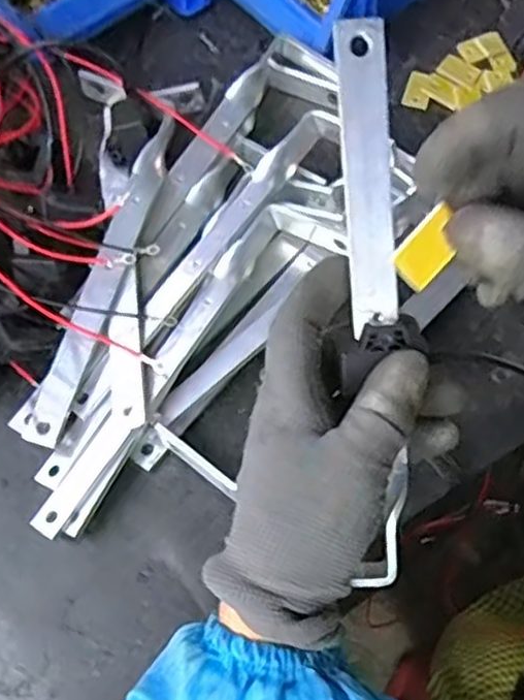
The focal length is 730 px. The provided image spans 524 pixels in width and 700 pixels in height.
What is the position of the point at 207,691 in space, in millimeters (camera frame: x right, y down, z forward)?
(-21, 132, 268)

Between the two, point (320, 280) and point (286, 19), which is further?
point (286, 19)

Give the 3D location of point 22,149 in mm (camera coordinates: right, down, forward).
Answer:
(-158, -129, 523)

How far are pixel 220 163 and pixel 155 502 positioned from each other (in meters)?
0.233

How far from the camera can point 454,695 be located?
55.6 cm

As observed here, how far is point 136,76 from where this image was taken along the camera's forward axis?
23.10 inches

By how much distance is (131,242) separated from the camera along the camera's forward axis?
1.600 ft

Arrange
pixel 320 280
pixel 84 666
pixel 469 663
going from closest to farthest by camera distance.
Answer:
pixel 320 280
pixel 84 666
pixel 469 663

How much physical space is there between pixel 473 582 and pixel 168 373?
0.853 metres

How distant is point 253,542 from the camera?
28.0cm

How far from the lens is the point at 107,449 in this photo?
43.5 centimetres

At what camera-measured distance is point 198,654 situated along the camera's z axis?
27.9 cm

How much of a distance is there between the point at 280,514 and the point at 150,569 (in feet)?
0.567

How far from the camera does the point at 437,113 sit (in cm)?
54.4

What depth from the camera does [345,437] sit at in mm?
285

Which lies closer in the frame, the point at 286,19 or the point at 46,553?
the point at 46,553

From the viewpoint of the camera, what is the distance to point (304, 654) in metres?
0.281

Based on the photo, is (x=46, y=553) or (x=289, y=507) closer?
(x=289, y=507)

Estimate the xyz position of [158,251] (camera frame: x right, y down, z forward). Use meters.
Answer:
(-0.066, -0.061, 0.494)

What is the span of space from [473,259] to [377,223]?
6.3cm

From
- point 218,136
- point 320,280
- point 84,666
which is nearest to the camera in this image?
point 320,280

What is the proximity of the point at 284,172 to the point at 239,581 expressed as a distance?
0.953ft

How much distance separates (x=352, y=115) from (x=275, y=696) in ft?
0.782
